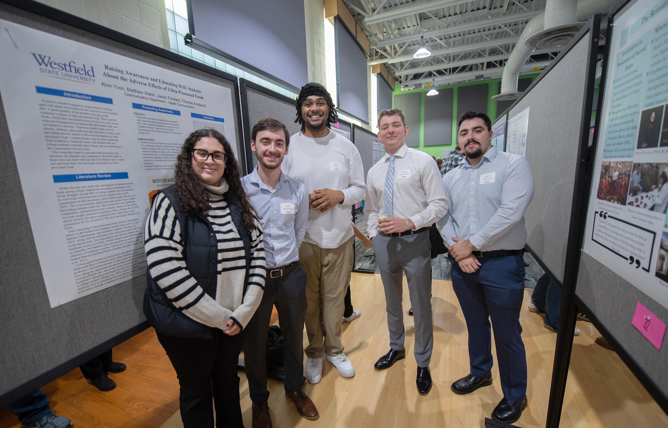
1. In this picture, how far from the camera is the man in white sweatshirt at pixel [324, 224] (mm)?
It's about 1984 mm away.
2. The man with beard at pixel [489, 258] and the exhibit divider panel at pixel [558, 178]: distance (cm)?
About 53.5 cm apart.
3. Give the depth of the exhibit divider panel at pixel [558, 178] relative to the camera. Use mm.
1710 mm from the camera.
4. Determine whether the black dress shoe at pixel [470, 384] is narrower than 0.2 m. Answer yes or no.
Yes
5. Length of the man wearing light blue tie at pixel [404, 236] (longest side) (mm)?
Probably 1755 mm.
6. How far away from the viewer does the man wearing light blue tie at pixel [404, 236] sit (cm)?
I'd estimate 199.6 cm.
